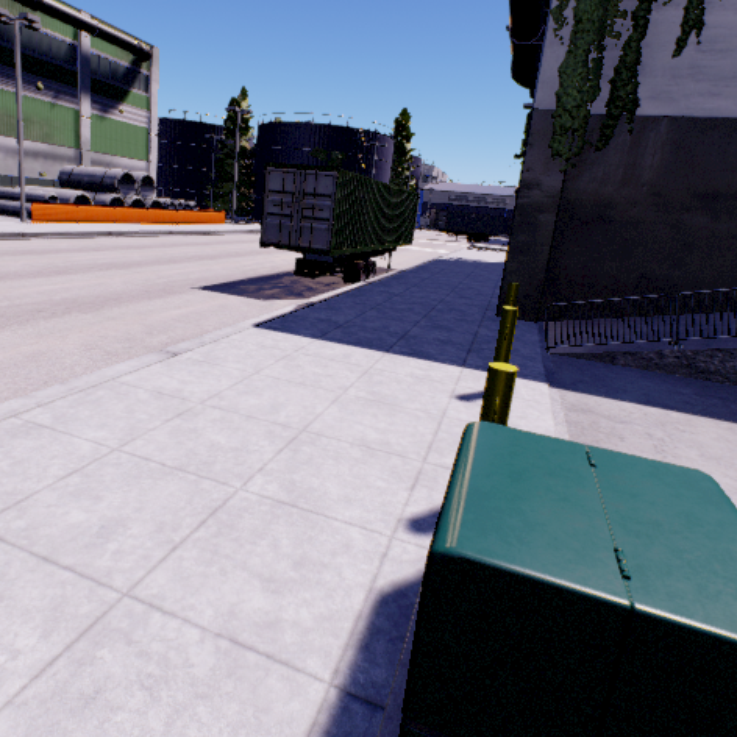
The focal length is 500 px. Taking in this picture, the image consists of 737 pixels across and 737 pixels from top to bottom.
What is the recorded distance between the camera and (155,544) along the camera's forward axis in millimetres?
3282

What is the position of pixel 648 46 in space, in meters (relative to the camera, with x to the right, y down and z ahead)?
(6.11, -7.12, 10.93)

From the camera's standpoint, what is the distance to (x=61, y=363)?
680 cm

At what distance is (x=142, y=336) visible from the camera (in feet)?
27.9

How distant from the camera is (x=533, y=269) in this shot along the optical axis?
40.6 feet

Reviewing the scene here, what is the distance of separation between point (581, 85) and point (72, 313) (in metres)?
11.8

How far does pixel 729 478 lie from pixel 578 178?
866 cm

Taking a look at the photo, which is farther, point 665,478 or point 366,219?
point 366,219

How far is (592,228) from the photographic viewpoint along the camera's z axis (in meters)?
12.2

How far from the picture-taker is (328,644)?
9.15 ft

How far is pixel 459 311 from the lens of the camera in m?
13.0

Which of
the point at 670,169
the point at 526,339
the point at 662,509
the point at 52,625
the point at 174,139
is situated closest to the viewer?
the point at 662,509

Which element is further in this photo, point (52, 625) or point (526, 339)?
point (526, 339)

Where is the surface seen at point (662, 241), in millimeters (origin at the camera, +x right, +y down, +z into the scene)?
(6712, -2998, 11924)

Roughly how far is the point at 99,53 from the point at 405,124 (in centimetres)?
4708

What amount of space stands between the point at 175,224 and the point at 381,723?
3855 centimetres

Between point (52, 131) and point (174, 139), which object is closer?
point (52, 131)

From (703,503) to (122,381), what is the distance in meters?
5.54

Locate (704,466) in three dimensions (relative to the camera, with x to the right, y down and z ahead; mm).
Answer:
(3539, 993, 5786)

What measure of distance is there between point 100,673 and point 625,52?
13.9 m

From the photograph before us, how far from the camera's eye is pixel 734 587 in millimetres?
1985

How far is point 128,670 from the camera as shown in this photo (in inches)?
96.4

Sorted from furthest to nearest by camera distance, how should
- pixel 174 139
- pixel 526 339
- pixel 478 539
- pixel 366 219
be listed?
pixel 174 139 → pixel 366 219 → pixel 526 339 → pixel 478 539
